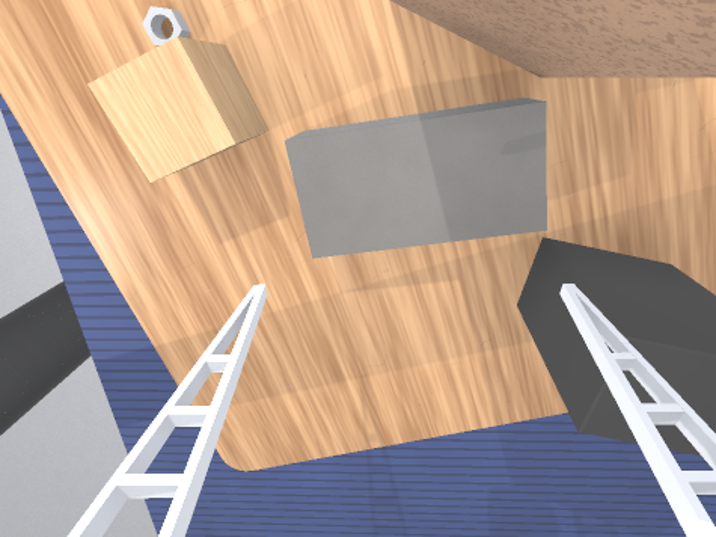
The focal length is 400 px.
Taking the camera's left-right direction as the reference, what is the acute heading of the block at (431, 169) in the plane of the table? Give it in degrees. 10
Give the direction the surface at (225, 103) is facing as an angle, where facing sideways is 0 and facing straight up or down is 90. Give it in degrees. 0
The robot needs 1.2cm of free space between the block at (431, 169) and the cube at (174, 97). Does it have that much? Yes.
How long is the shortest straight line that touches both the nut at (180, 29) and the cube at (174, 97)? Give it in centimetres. 0.7
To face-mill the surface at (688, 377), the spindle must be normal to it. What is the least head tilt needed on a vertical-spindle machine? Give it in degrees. 0
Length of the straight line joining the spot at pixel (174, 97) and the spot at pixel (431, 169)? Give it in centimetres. 11.0
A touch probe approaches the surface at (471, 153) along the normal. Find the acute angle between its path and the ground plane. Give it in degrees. 90
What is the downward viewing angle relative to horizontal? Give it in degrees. 63
